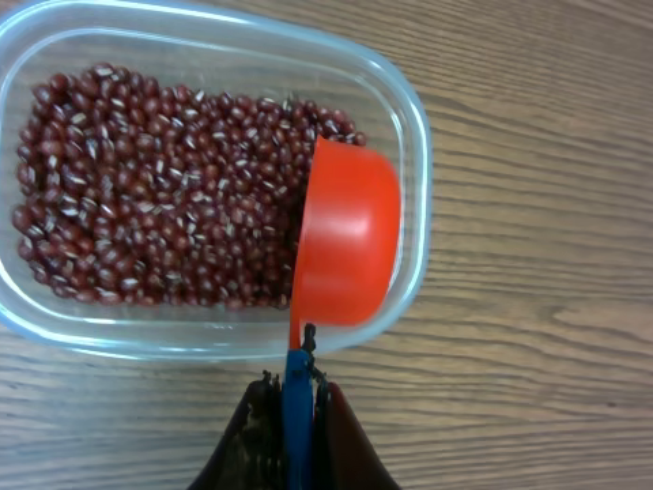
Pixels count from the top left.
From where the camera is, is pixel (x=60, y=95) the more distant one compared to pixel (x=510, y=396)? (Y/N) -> N
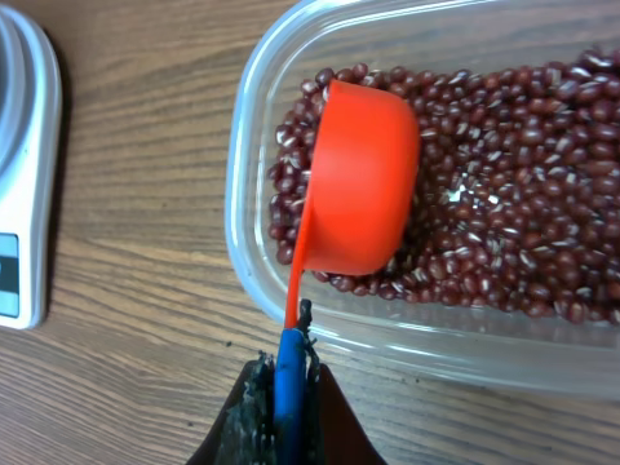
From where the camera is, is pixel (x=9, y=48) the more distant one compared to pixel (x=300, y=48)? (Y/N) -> Y
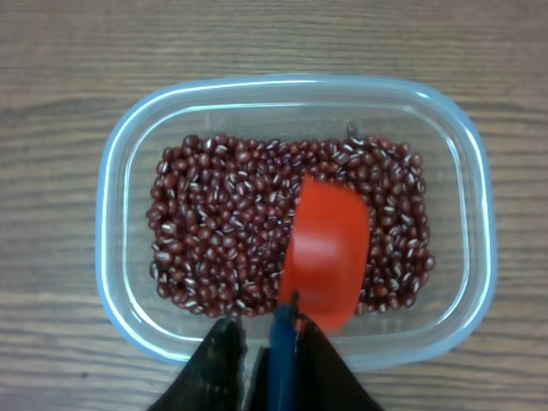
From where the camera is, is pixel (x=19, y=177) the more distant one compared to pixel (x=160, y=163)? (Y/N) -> Y
